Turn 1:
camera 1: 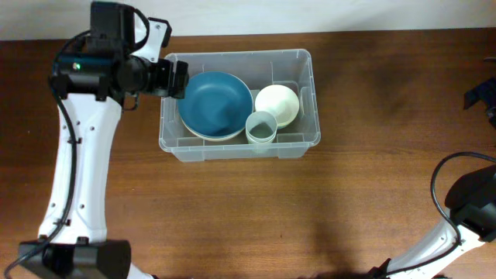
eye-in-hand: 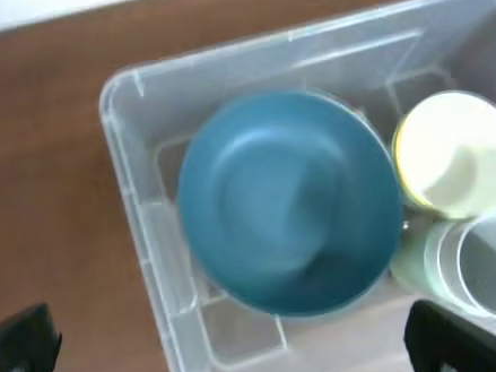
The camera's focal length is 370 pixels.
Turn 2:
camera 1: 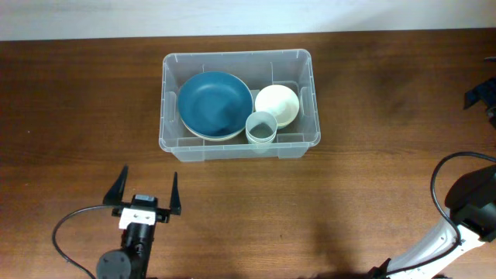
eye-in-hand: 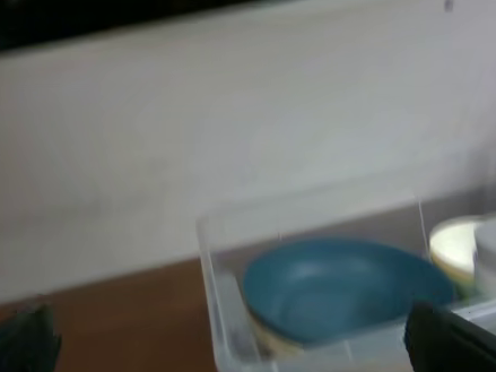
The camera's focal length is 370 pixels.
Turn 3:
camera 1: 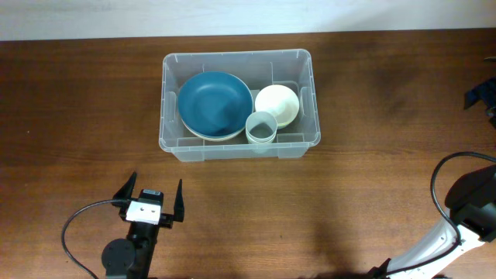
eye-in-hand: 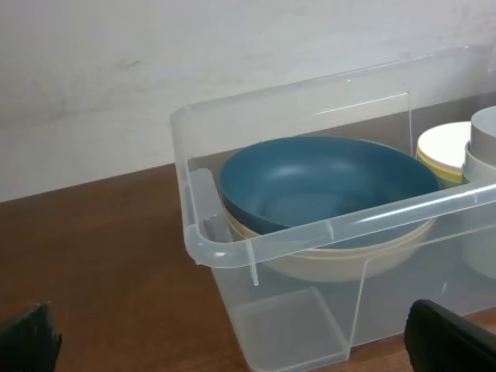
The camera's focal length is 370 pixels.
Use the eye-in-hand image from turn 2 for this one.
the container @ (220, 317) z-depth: 254 millimeters.
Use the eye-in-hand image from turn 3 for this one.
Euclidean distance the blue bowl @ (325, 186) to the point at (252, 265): 257 millimeters.
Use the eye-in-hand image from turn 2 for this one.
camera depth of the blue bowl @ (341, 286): 436 millimeters.
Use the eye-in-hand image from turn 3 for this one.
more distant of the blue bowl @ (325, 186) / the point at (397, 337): The blue bowl @ (325, 186).
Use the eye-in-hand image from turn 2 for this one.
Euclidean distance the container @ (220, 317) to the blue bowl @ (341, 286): 225 millimeters.
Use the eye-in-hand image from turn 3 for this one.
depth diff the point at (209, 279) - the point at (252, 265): 176 millimeters.
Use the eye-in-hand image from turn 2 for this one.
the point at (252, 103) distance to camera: 601 millimeters.
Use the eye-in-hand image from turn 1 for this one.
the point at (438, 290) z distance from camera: 292 millimeters.
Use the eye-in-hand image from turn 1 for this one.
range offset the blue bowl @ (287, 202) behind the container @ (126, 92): 95 millimeters.
